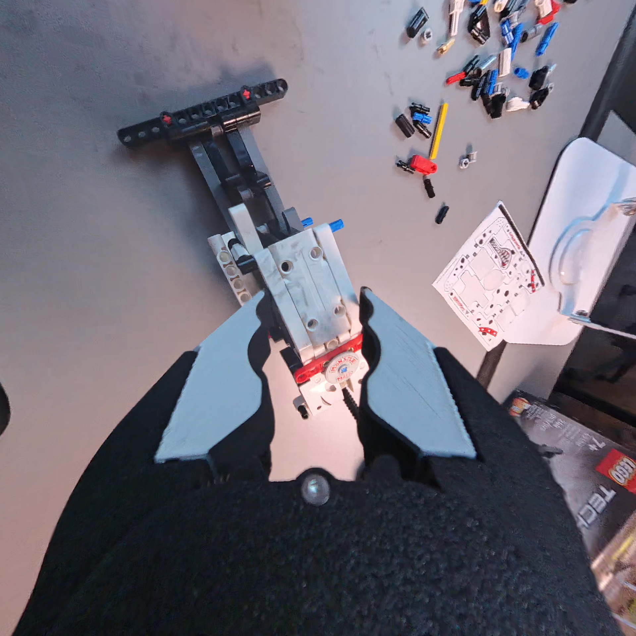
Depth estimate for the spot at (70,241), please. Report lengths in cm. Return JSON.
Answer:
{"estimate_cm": 16.1}
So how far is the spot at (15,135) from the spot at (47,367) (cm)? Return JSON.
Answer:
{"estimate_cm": 13.4}
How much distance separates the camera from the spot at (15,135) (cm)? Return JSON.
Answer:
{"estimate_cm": 14.0}
